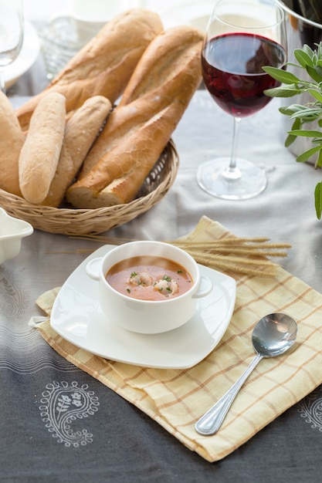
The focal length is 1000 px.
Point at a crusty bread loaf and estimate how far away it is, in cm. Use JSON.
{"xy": [140, 120], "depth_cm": 129.0}
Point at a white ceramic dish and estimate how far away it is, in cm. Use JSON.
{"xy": [137, 346], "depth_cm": 103.1}
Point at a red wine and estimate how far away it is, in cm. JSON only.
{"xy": [240, 71], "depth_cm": 120.8}
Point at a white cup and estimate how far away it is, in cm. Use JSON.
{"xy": [147, 309], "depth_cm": 101.3}
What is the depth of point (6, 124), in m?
1.212
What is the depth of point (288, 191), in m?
1.321
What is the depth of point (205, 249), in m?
1.178
